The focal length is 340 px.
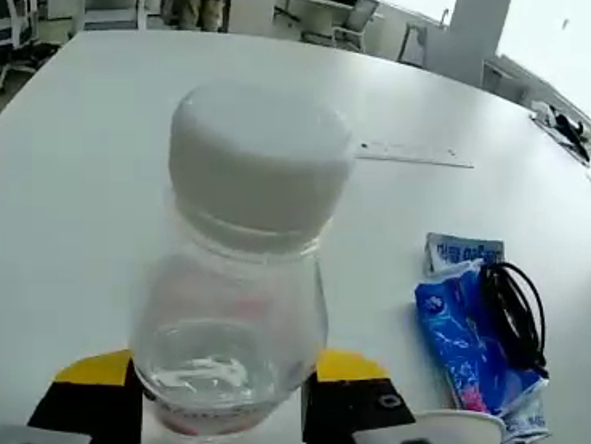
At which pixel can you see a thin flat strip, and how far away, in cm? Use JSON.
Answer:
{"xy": [412, 154], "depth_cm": 48.0}

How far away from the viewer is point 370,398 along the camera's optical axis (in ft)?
0.276

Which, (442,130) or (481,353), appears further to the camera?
(442,130)

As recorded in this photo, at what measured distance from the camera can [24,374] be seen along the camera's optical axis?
0.139 metres

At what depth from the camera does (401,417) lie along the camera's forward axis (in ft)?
0.244

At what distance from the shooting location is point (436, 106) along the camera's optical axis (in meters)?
0.731

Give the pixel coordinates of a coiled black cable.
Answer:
(516,311)

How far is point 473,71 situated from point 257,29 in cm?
206.3

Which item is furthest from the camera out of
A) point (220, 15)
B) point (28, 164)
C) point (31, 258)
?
point (220, 15)

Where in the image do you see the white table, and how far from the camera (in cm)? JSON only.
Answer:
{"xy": [68, 191], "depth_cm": 25.6}

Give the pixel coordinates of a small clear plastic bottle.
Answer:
(236, 262)

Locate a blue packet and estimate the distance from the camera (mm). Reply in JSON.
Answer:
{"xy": [466, 335], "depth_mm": 229}

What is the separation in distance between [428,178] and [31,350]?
0.472 meters

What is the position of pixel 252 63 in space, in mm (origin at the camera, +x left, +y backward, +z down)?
(78, -632, -322)

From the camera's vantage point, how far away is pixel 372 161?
1.418ft

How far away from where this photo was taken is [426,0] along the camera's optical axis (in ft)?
9.727

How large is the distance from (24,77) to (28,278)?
292.2 centimetres

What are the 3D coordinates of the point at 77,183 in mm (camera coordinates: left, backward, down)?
(202, -267, -35)

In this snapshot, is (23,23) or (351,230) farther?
(23,23)

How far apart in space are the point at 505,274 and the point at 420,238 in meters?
0.101

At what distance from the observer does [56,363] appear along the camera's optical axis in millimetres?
154

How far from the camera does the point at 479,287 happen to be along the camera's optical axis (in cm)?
24.5
